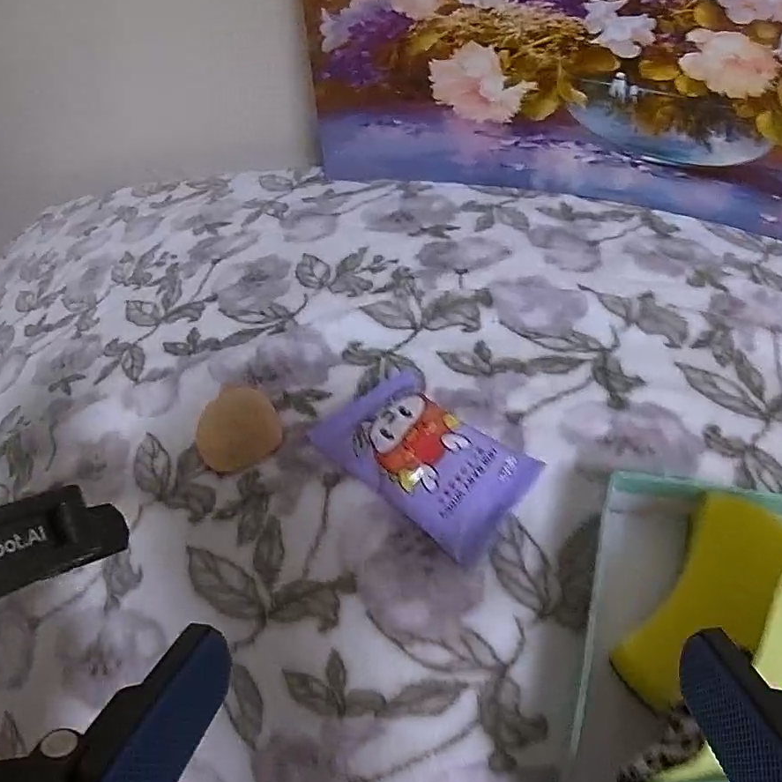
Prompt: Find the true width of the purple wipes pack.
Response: 0.050 metres

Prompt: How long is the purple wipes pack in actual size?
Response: 0.094 metres

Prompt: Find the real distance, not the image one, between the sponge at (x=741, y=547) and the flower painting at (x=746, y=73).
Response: 0.361 metres

